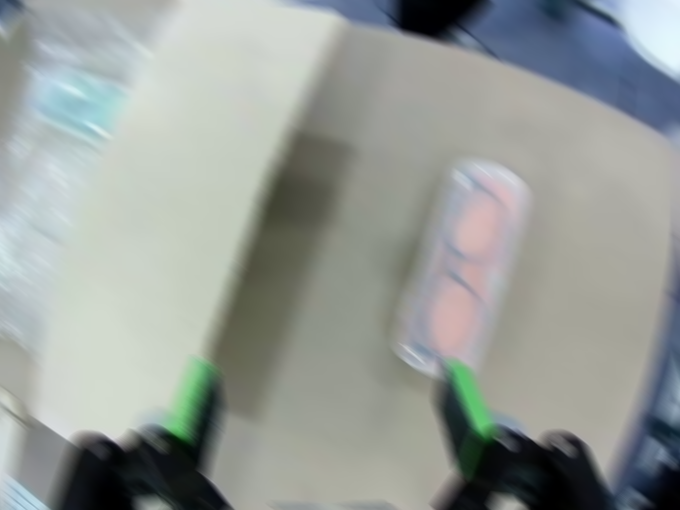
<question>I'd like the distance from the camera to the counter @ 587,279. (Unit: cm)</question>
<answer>28 centimetres</answer>
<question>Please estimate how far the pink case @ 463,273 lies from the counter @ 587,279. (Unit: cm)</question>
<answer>11 centimetres</answer>
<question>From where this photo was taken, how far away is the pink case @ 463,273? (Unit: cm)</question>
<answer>29 centimetres</answer>
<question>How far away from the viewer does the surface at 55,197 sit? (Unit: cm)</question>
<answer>33 centimetres</answer>
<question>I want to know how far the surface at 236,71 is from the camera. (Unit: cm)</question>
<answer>22 centimetres</answer>
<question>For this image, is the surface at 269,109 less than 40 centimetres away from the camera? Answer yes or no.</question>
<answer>Yes</answer>
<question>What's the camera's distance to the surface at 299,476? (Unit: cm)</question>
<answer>29 centimetres</answer>
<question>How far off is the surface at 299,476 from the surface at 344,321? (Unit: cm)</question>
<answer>14 centimetres</answer>
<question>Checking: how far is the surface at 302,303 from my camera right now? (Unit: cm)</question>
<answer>30 centimetres</answer>
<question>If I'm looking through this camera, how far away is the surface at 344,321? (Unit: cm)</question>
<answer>30 centimetres</answer>
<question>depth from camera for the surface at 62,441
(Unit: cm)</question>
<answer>32 centimetres</answer>
